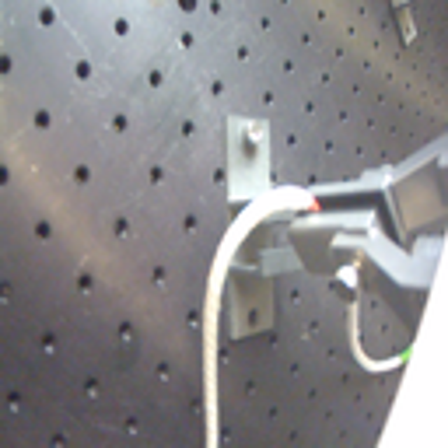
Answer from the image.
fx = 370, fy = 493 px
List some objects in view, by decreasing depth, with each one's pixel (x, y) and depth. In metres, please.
- gray metal bracket: [250, 295], 0.189 m
- silver screw: [253, 134], 0.188 m

